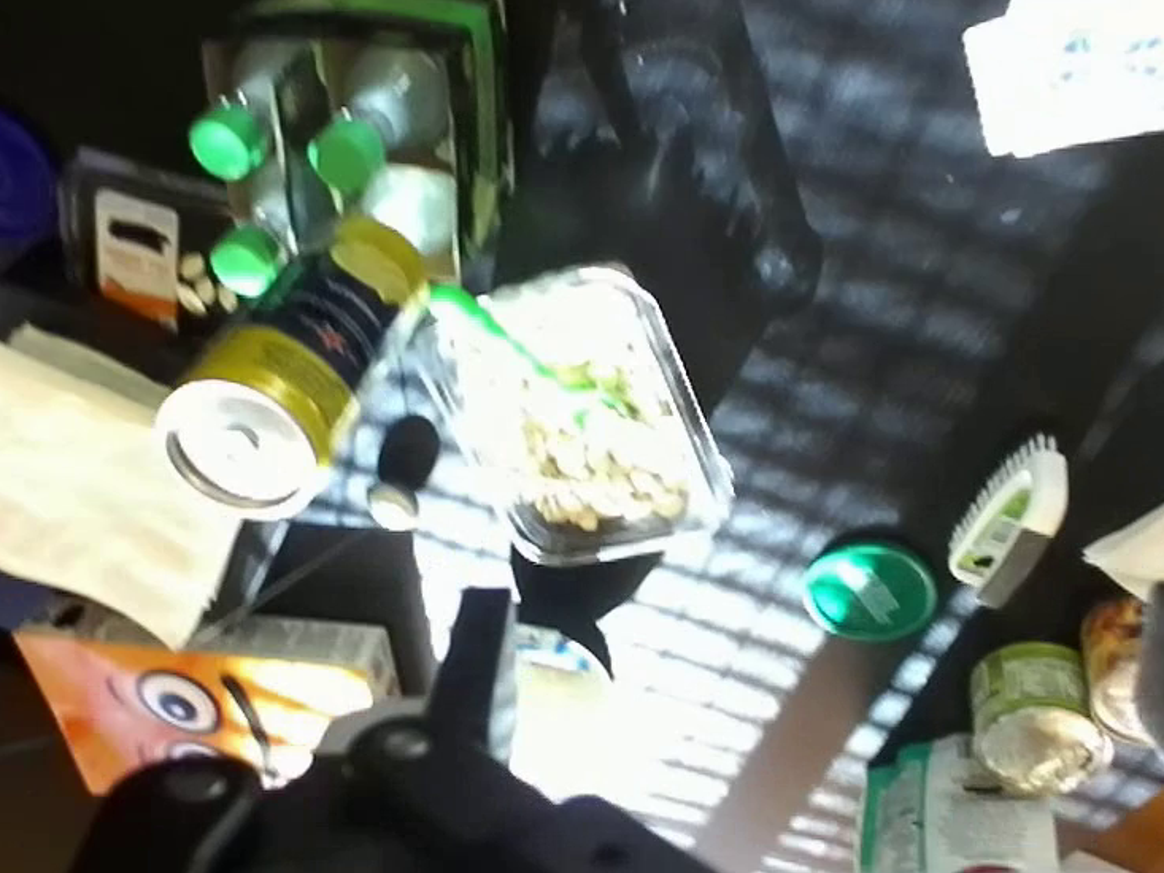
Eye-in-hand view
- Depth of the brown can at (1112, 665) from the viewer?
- 74.1 cm.
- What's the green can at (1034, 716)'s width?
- 8.0 cm.
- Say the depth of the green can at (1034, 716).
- 75.7 cm.
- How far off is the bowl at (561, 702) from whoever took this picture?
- 84.8 cm.
